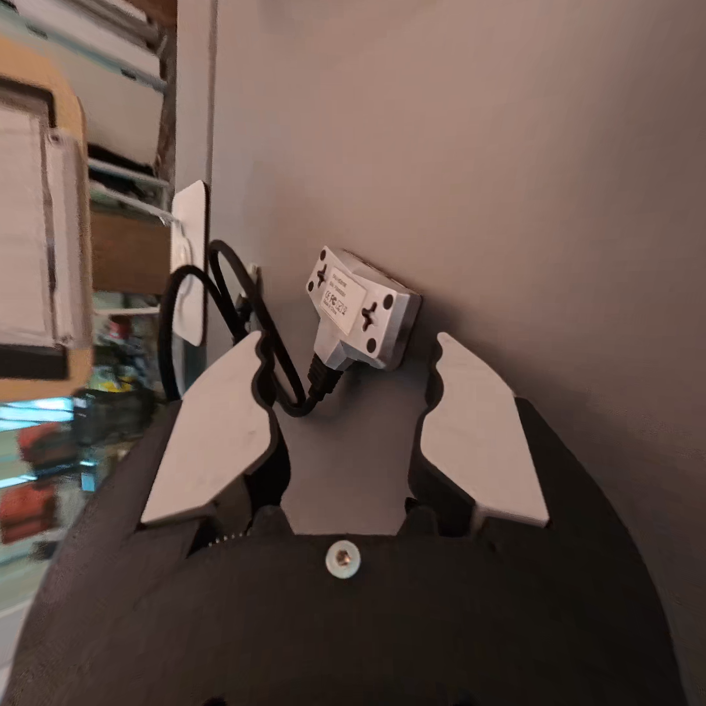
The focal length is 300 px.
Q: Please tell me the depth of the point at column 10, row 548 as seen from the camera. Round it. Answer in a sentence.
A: Measured from the camera, the point at column 10, row 548 is 295 cm away.
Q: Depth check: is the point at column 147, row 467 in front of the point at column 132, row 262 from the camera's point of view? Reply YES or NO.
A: YES
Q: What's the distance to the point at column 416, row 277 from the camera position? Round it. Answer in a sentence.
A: As far as I can tell, the point at column 416, row 277 is 16 cm from the camera.
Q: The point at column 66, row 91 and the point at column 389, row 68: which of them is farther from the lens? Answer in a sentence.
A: Comparing how far the point at column 66, row 91 and the point at column 389, row 68 are from the camera, the farther is the point at column 66, row 91.
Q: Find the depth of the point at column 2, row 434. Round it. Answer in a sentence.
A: Measured from the camera, the point at column 2, row 434 is 430 cm away.
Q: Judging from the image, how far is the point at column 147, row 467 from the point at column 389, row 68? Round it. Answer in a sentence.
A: The 3D distance between the point at column 147, row 467 and the point at column 389, row 68 comes to 23 cm.
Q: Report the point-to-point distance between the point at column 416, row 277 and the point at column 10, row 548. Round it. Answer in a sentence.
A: Taking depth into account, the point at column 416, row 277 and the point at column 10, row 548 are 485 cm apart.
